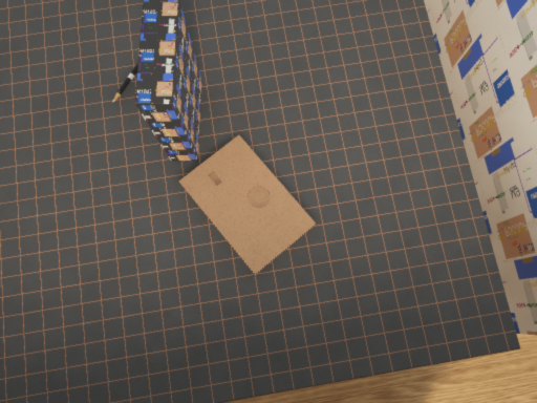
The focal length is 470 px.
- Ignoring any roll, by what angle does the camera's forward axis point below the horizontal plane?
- About 77 degrees
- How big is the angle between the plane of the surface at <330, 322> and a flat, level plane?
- About 0 degrees
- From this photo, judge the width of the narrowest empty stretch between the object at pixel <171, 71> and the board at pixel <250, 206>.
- About 1.0 centimeters
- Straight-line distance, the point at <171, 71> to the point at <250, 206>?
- About 26.1 centimeters
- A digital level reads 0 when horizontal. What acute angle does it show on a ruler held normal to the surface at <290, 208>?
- About 90 degrees
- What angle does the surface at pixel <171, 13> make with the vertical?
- About 89 degrees
